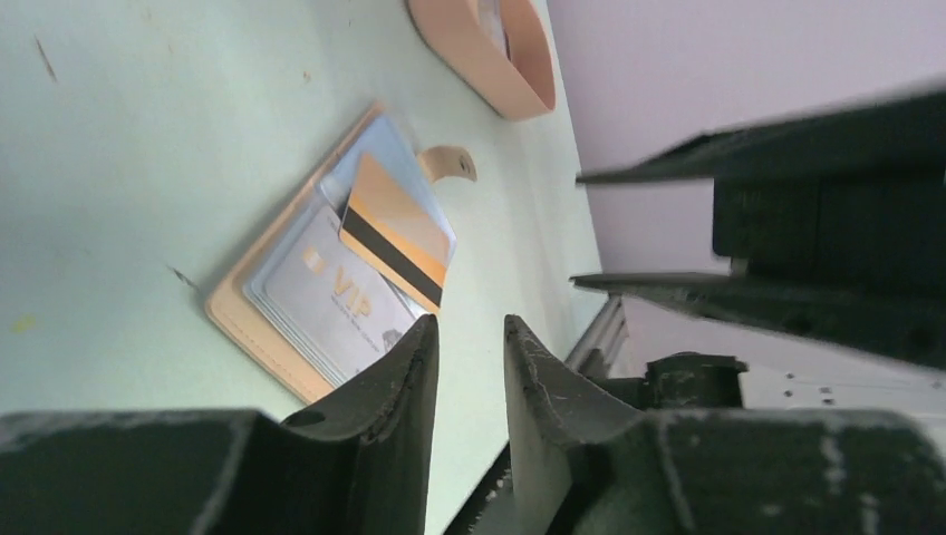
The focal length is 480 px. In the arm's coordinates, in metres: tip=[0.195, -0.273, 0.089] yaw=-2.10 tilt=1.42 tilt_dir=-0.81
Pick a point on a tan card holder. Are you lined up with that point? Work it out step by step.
Tan card holder: at (234, 314)
Where the gripper would land if lowered straight down: (280, 352)
Gap right in the picture ~ -0.022 m
Gap up in the picture ~ 0.009 m
Picture right, in the arm's axes = (cos(yaw), sin(yaw)) = (cos(-2.10), sin(-2.10)) = (-0.505, -0.863)
Picture up, in the arm's axes = (-sin(yaw), cos(yaw)) = (0.863, -0.505)
Move = gap right * picture right + gap up * picture up = -0.022 * (-0.505, -0.863) + 0.009 * (0.863, -0.505) = (0.019, 0.014) m
Target = tip + move = (0.195, -0.273) + (0.019, 0.014) = (0.214, -0.259) m
Distance to move = sqrt(0.019**2 + 0.014**2) = 0.024 m
Lined up (within 0.02 m)? 0.024 >= 0.02, so no
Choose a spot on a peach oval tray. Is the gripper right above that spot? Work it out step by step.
Peach oval tray: at (513, 80)
Where the gripper would land if lowered straight down: (280, 352)
Gap right in the picture ~ 0.145 m
Gap up in the picture ~ 0.233 m
Picture right, in the arm's axes = (cos(yaw), sin(yaw)) = (cos(-2.10), sin(-2.10)) = (-0.505, -0.863)
Picture up, in the arm's axes = (-sin(yaw), cos(yaw)) = (0.863, -0.505)
Move = gap right * picture right + gap up * picture up = 0.145 * (-0.505, -0.863) + 0.233 * (0.863, -0.505) = (0.128, -0.243) m
Target = tip + move = (0.195, -0.273) + (0.128, -0.243) = (0.323, -0.516) m
Distance to move = sqrt(0.128**2 + (-0.243)**2) = 0.275 m
Lined up (within 0.02 m)? 0.275 >= 0.02, so no
